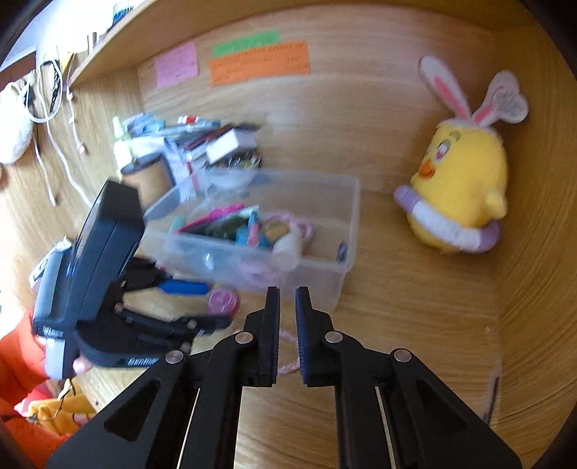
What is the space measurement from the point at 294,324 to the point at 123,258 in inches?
6.59

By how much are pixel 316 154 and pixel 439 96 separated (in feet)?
0.81

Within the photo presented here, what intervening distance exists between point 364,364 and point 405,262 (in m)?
0.23

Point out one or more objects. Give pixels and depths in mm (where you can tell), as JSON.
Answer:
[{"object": "hair tie", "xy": [289, 366]}, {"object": "brown cup", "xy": [146, 180], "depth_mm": 329}, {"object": "bin", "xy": [259, 231], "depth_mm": 238}]

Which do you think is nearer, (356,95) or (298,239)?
(298,239)

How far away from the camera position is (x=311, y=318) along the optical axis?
9.2 centimetres

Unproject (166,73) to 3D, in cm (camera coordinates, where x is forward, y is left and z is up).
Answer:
(36.3, 28.1, 39.6)

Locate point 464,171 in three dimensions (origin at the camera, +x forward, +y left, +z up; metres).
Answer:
(0.172, -0.193, 0.073)

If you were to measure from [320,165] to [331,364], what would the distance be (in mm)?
381

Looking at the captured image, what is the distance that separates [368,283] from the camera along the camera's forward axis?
23.9 centimetres

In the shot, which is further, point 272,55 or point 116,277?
point 272,55

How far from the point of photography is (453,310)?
189 millimetres

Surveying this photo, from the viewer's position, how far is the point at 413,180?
26.1cm

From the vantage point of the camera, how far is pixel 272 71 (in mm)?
310

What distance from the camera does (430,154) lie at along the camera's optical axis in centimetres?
22.6

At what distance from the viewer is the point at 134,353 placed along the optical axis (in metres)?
0.10

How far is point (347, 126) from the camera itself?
0.33 meters

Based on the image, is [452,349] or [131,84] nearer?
[452,349]
